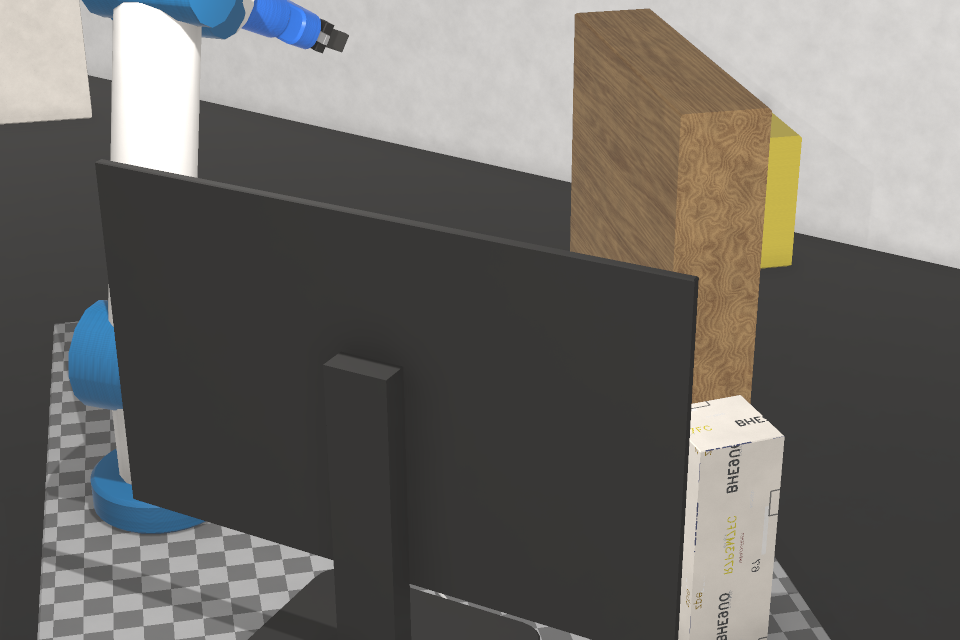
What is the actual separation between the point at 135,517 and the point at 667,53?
183.6cm

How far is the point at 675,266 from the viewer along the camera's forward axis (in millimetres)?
2859

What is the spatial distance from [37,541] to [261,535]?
4.765ft

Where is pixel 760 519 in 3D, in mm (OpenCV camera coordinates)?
(226, 161, 1308)

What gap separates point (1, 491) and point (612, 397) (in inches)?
76.73

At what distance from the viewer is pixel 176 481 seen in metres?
1.382

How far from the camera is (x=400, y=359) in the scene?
1.214 metres

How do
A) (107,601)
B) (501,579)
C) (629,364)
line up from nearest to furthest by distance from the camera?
(629,364) → (501,579) → (107,601)

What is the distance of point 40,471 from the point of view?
113.92 inches

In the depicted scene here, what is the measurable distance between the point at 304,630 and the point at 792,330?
219.3 cm

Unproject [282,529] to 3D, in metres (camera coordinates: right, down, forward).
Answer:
(-0.163, 0.173, 1.344)

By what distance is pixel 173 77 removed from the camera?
1.419 meters

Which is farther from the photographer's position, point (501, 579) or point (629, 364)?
point (501, 579)

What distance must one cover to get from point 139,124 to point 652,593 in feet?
2.004

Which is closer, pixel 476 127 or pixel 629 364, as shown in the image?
pixel 629 364

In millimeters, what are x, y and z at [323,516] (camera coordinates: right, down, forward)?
(-127, 159, 1316)

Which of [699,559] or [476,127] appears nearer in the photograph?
[699,559]

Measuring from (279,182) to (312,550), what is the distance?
2.942 m

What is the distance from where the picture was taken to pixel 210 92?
479.9 cm

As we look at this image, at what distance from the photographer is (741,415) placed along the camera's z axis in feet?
4.300

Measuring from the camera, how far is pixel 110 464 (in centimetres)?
156.7

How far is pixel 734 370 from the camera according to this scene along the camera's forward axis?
9.766 feet

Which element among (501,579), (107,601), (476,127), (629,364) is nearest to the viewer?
(629,364)
